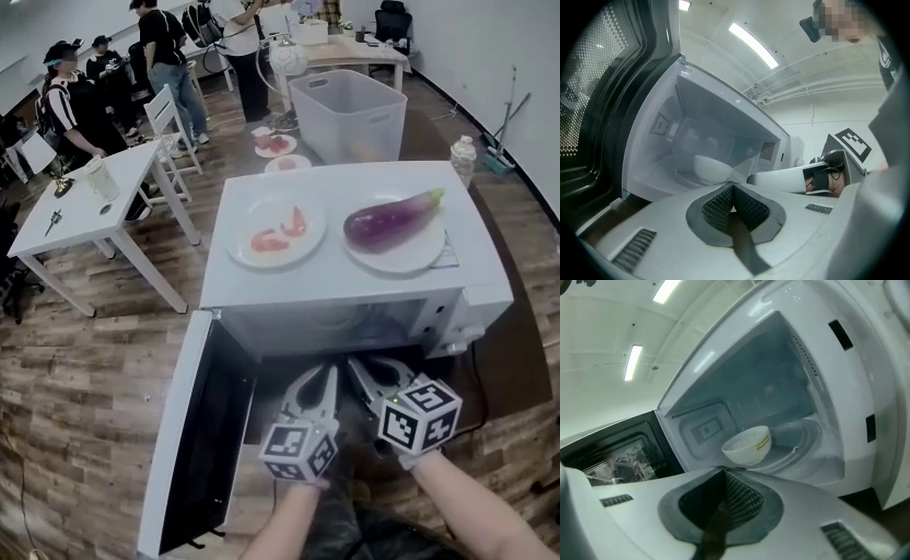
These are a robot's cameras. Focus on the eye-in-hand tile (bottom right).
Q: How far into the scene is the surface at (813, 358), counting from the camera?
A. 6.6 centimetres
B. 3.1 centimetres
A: A
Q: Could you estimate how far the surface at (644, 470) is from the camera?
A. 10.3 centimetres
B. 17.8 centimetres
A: B
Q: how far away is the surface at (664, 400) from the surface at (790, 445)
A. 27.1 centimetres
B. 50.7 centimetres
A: A
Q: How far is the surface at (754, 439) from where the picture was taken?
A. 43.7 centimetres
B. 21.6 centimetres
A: B
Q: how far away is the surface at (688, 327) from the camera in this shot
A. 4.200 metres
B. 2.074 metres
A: B
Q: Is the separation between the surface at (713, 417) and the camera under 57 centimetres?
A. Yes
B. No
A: A
